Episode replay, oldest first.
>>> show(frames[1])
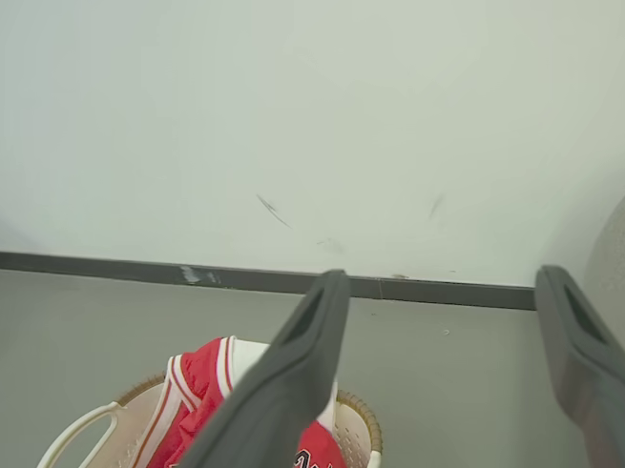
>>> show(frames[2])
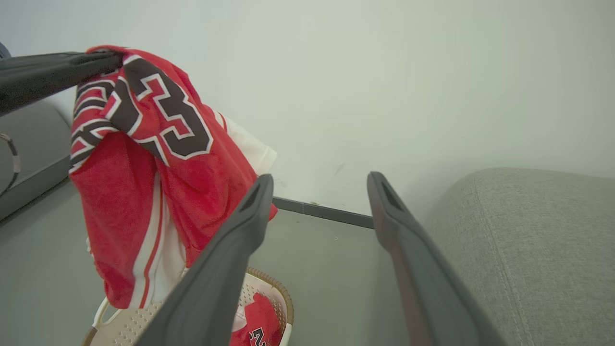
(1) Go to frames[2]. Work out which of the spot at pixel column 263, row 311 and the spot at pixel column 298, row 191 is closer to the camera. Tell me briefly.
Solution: The spot at pixel column 263, row 311 is closer to the camera.
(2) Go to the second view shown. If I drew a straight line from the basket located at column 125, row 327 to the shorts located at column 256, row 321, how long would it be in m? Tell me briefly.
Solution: I get 0.222 m.
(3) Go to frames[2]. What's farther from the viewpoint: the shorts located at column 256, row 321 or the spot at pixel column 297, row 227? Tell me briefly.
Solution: The more distant is the spot at pixel column 297, row 227.
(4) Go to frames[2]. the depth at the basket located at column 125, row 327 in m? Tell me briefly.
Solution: Roughly 0.387 m from the viewpoint.
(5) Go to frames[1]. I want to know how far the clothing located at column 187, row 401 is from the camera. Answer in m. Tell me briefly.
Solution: 0.533 m from the camera.
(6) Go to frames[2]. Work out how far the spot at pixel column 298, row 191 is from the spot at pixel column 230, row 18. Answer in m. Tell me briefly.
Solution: About 0.432 m, straight-line.
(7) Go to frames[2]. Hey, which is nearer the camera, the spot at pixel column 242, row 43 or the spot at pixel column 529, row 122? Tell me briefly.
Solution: The closer one is the spot at pixel column 529, row 122.
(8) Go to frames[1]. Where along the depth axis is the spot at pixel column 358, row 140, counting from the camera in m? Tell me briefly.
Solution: Roughly 0.616 m.
